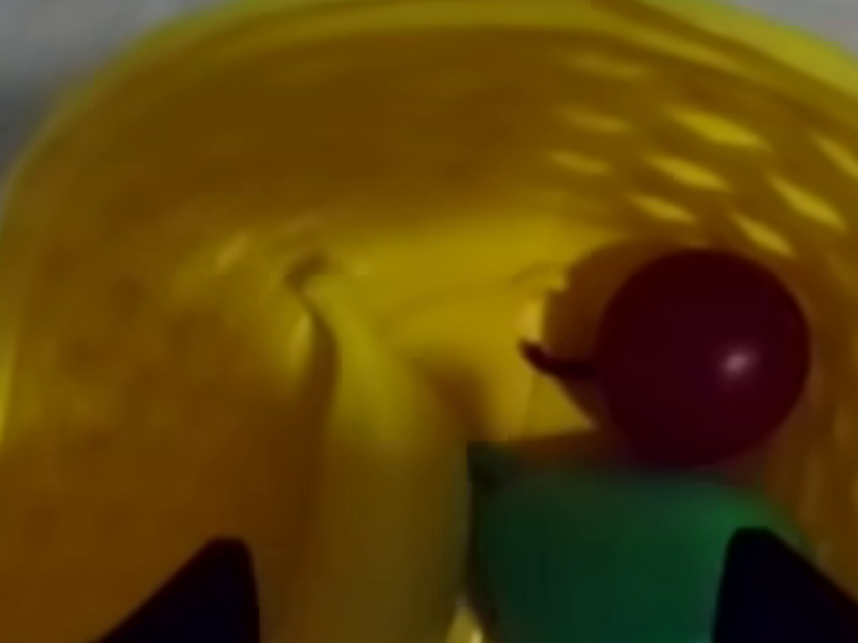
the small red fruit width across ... 5.3cm.
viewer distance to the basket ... 19.5cm.
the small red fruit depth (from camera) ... 22.9cm.
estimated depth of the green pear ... 20.7cm.
